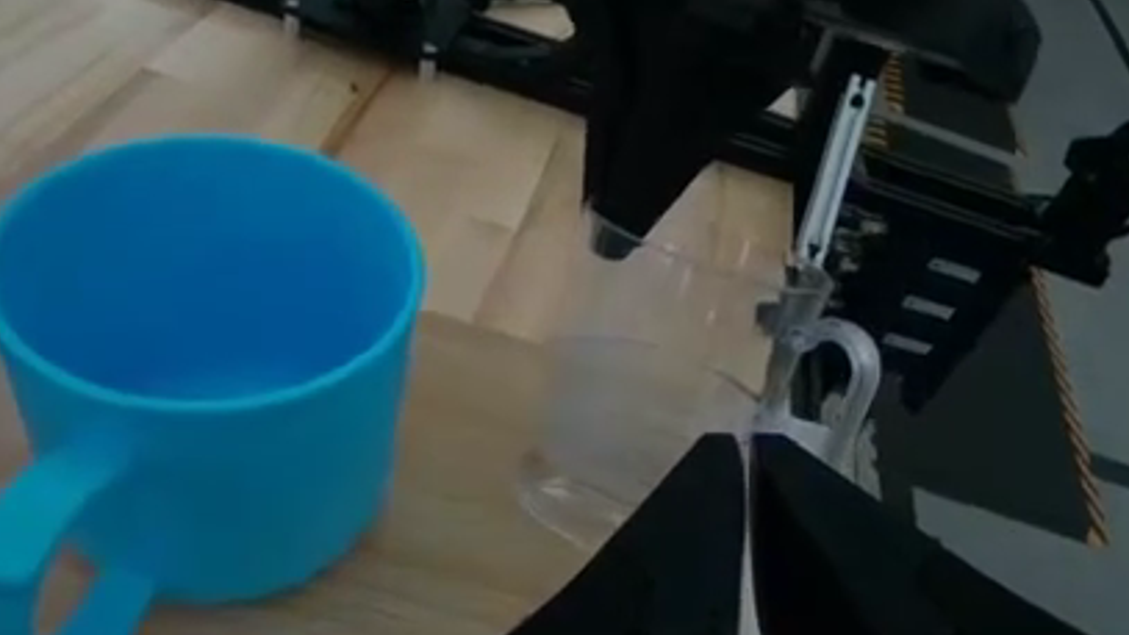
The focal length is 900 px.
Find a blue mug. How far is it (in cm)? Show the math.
Position in the image: (201, 275)
Edges: (174, 601), (210, 137)
Size in the image = √((210 - 174)² + (601 - 137)²) = 465 px
Physical size ≈ 11.1 cm
Distance from the camera = focal length × physical size / size in the image = 900 × 11.1 / 465 = 21.5 cm
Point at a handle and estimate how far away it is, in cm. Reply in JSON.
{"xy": [4, 558], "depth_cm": 15.0}
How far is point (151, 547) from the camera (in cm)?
19.5
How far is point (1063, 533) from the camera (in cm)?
175.8
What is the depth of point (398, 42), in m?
0.69
